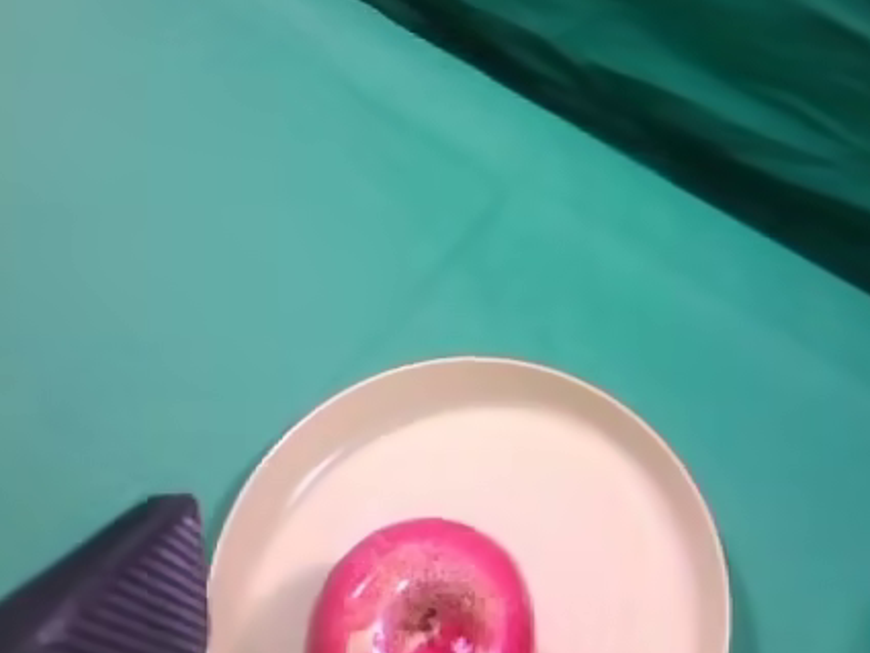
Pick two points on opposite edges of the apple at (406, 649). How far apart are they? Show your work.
True size ≈ 5.6 cm
Opposite edges: (306, 649), (535, 649)
Size in the image = 535 - 306 = 229 px
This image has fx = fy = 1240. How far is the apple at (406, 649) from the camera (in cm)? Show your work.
Distance from the camera = focal length × true size / size in the image = 1240 × 5.6 / 229 = 30.3 cm
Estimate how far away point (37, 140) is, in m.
0.44
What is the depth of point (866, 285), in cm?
43.7
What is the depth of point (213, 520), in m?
0.37
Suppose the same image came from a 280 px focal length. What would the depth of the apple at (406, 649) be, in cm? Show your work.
Distance from the camera = focal length × true size / size in the image = 280 × 5.6 / 229 = 6.8 cm
